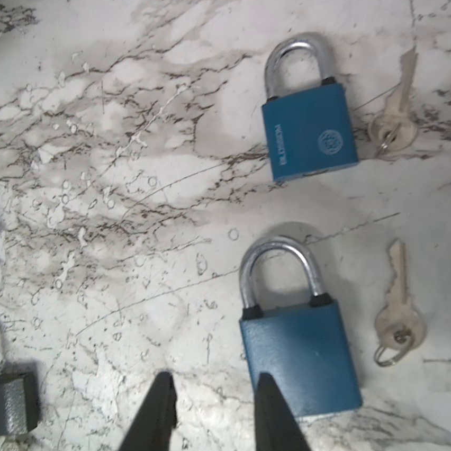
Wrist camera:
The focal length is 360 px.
If this image were shown on a transparent display and viewed from its back, is the black padlock at pixel (x=11, y=406) to the left or right of the blue metal padlock at pixel (x=293, y=340)?
[A] left
[B] right
=> B
If the key at pixel (x=399, y=324) drifted to the left in the image and the shackle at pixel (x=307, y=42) didn't move, would the two get closer horizontally?
[A] no
[B] yes
=> B
If the shackle is the target, which direction of camera turn would worsen the aim, right or left?
[A] left
[B] right
=> A
Which half of the photo would a careless crop have to discard to lose the black padlock at pixel (x=11, y=406), left or right?
[A] right
[B] left
=> B
